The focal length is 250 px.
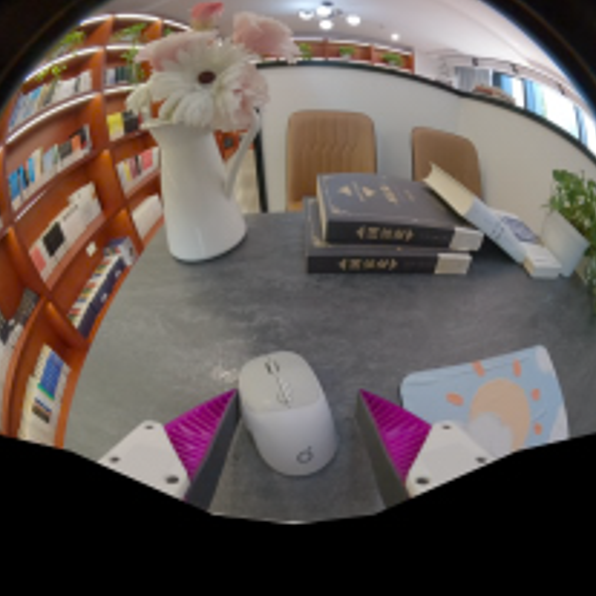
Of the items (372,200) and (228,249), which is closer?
(372,200)

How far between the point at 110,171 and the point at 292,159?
113.5 centimetres

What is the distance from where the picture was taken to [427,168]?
0.80 metres

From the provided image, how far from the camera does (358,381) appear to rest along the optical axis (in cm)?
21.3

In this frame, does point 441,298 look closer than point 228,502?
No

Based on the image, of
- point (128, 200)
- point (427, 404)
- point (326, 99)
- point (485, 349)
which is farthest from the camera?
point (128, 200)

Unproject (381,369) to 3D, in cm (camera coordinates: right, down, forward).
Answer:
(7.8, 6.7, 22.0)

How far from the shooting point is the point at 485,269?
12.62 inches

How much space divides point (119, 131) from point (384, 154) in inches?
69.18

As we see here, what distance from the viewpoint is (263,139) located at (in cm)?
108.9

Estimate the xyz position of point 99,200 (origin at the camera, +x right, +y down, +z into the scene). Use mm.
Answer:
(-1319, -649, 1170)

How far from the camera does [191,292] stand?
0.30 metres

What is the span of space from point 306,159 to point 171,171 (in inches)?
35.63

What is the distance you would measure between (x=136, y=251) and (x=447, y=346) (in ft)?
6.23

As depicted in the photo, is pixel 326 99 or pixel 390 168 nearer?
pixel 326 99

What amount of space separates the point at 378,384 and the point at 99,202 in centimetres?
184.3

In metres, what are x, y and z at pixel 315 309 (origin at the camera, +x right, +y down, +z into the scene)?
(0.019, 0.013, 0.275)

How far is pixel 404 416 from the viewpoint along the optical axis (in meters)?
0.11

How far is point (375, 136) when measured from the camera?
3.454ft

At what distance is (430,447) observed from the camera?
7.8 cm

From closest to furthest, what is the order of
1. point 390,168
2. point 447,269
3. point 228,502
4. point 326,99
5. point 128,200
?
point 228,502, point 447,269, point 326,99, point 390,168, point 128,200

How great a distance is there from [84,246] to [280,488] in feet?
4.70

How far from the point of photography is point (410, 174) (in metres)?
1.17
